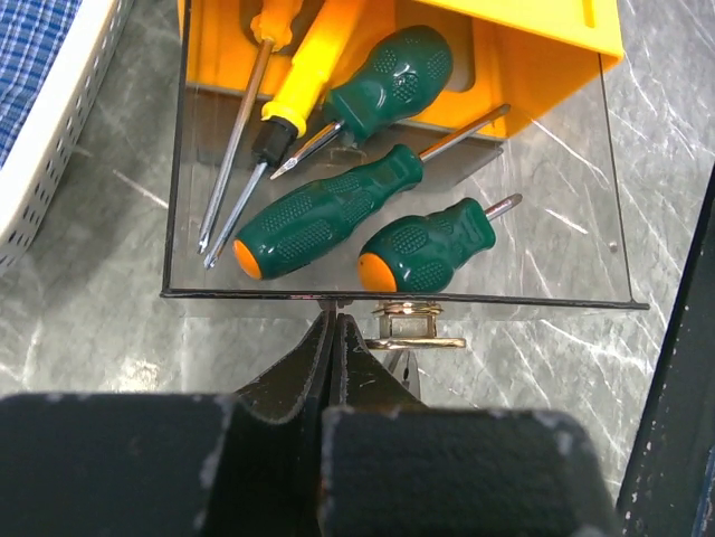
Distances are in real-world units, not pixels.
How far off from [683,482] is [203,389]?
35.0cm

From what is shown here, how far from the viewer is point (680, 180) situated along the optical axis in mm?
390

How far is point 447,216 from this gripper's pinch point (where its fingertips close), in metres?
0.062

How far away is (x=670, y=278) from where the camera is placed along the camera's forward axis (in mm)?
362

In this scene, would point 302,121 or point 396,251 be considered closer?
point 396,251

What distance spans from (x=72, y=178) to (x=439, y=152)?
0.635ft

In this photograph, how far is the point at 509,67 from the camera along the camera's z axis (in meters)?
0.224

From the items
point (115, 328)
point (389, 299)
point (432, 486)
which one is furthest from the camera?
point (115, 328)

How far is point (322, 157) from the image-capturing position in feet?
0.666

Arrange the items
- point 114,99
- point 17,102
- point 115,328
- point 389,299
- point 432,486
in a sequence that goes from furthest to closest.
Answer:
point 114,99 → point 115,328 → point 17,102 → point 389,299 → point 432,486

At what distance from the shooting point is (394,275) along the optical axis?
0.153 metres

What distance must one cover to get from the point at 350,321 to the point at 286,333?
12.6 centimetres

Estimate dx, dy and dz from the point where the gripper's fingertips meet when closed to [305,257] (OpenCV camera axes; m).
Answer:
(-0.013, -0.023, 0.016)

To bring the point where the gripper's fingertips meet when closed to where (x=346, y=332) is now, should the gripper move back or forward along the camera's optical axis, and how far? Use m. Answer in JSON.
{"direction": "back", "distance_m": 0.028}

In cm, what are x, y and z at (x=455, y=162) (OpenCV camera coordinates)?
(5.3, -5.8, 23.5)

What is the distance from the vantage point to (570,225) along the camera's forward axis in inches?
13.27

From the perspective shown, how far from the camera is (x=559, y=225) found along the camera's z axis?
333mm

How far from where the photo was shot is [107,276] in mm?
228

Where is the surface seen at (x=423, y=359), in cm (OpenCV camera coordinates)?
(4.3, 5.6, 27.6)

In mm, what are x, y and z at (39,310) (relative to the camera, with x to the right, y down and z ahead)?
(-157, 19, 215)

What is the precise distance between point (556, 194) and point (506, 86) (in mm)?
140

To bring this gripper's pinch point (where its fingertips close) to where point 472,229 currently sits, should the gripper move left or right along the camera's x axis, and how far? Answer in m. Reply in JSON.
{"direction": "right", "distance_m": 0.052}

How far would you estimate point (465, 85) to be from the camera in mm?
227

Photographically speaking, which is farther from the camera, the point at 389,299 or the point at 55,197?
the point at 55,197

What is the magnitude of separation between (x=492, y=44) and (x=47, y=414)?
0.853ft

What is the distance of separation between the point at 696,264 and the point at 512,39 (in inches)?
11.32

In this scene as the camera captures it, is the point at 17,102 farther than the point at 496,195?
No
